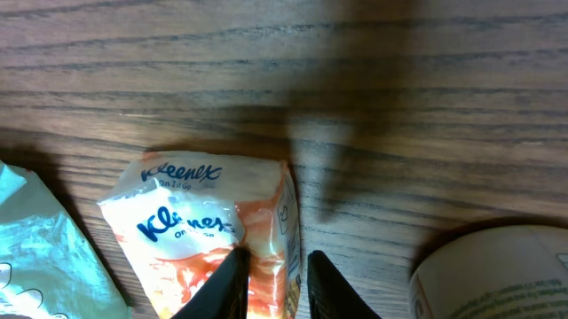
vertical error from the tool axis to the packet at (193, 204), wrist view:
Up by 2.4 centimetres.
lateral correction for the packet at (193, 204):
Left.
